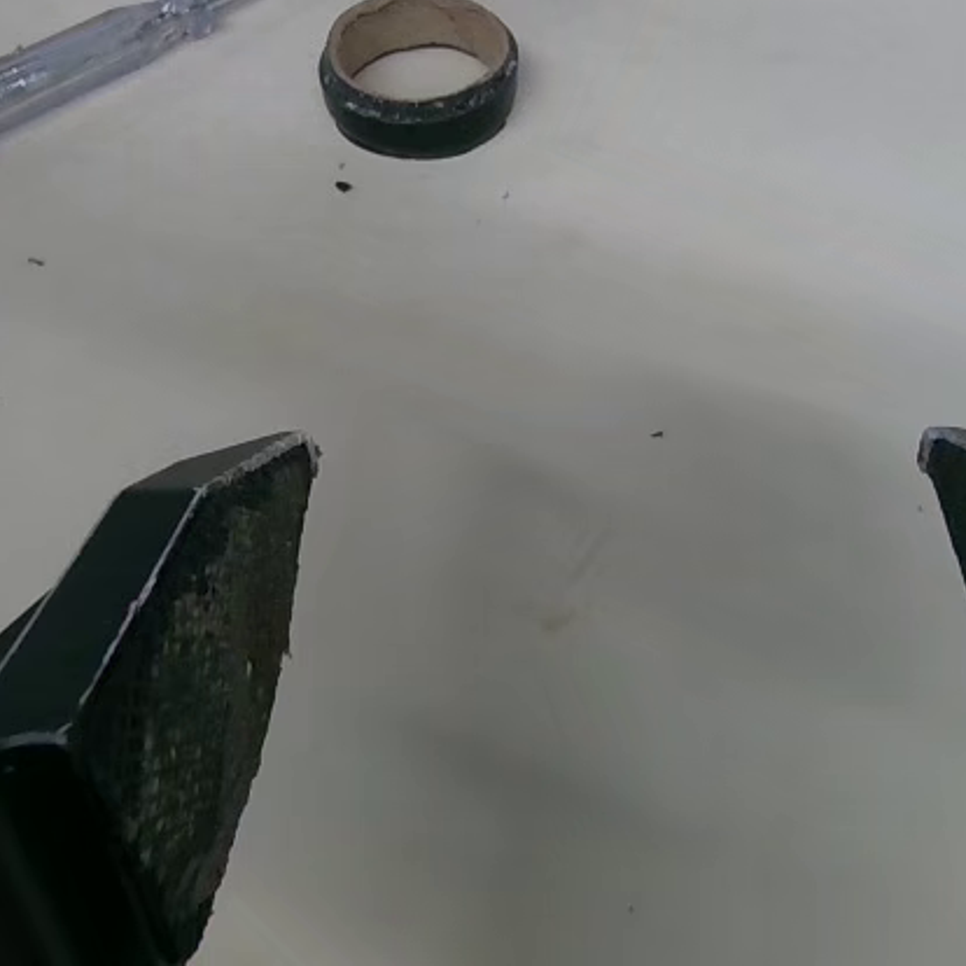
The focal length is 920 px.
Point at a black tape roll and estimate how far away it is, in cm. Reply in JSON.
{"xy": [463, 120], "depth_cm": 19.5}
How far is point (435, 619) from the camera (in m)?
0.137
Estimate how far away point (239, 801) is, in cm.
7.8
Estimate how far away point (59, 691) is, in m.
0.056
